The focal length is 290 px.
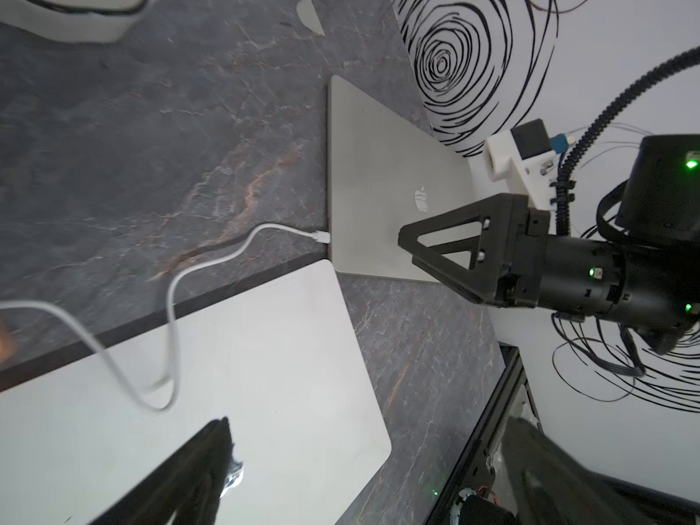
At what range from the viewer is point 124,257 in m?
0.207

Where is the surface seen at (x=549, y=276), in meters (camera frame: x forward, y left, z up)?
(0.205, -0.145, -0.010)

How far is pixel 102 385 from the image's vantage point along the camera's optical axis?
0.594ft

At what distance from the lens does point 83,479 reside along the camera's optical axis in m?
0.171

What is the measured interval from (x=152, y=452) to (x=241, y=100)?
266 millimetres

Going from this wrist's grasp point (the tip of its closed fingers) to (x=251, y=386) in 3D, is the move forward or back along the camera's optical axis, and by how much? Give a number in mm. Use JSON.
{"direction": "forward", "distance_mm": 139}

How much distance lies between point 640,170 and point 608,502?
0.712ft

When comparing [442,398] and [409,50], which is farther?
[409,50]

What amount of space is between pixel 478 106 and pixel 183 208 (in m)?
0.464

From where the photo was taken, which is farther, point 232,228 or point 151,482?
point 232,228

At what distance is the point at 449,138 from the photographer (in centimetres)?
52.7

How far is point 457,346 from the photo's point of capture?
0.451 metres

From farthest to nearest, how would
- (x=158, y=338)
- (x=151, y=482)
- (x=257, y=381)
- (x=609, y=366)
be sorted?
1. (x=609, y=366)
2. (x=257, y=381)
3. (x=158, y=338)
4. (x=151, y=482)

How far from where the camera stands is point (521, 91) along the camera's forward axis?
431mm

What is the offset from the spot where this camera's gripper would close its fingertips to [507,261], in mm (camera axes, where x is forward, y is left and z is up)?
(90, -96, 52)

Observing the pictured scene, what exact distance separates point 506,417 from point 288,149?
1.781ft

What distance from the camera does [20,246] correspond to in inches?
7.00

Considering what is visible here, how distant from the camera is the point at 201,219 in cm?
24.1

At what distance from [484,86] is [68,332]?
56.1 cm

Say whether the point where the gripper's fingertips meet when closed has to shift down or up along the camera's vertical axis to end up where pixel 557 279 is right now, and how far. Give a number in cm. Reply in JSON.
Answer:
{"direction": "up", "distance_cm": 4.0}

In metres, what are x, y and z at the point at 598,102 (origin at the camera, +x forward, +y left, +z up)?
(0.377, -0.332, 0.200)

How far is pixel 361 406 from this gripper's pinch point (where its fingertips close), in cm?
22.4

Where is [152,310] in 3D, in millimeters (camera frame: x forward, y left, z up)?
(212, 138, -32)

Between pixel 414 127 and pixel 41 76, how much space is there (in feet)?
1.237

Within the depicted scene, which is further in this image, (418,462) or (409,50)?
(409,50)

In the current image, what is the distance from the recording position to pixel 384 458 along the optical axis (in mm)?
310

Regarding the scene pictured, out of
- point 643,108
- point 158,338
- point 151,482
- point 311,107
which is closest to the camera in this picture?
point 151,482
